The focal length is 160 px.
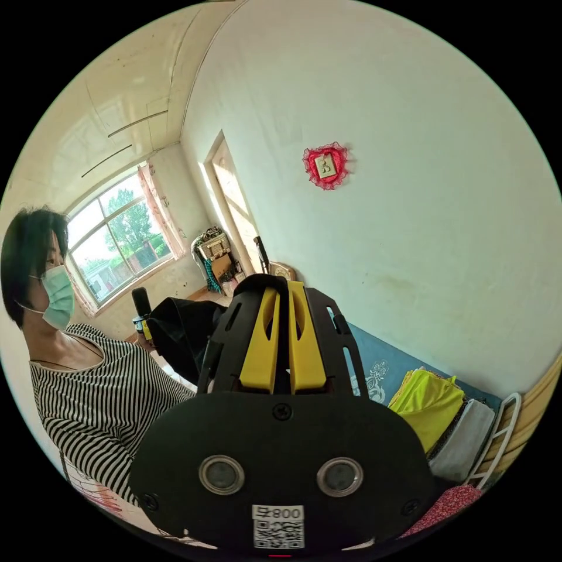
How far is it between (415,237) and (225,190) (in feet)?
8.92

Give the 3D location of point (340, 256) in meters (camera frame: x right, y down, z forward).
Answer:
(0.424, -0.215, 1.157)

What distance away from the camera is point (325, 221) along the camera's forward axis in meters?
1.09

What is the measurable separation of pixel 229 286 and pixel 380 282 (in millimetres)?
3088

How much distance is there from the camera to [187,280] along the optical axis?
3931 millimetres

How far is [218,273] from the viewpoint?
3532mm

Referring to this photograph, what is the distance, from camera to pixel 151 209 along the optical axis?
286.5cm

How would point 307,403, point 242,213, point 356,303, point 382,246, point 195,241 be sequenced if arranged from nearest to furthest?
point 307,403 → point 382,246 → point 356,303 → point 242,213 → point 195,241

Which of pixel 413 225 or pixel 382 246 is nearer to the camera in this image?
pixel 413 225

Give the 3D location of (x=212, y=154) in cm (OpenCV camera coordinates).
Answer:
(-112.5, -207.7, 197.0)

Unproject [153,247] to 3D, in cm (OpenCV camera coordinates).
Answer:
(-322.9, -94.5, 328.4)

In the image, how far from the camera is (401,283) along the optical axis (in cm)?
83.7

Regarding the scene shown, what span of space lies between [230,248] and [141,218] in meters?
2.47

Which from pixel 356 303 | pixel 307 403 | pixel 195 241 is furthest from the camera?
pixel 195 241

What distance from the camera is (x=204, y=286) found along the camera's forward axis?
4233 mm

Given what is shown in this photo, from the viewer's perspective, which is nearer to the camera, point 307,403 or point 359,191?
point 307,403

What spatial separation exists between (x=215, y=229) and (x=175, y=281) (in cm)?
183.3

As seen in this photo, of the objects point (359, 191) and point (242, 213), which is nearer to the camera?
point (359, 191)

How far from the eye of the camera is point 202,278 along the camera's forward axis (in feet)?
13.52

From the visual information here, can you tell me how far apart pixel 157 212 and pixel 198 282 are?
2.09 metres

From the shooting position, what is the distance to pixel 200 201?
132.92 inches

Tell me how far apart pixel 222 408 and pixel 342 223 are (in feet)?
3.68

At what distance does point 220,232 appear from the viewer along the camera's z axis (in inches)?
127.68
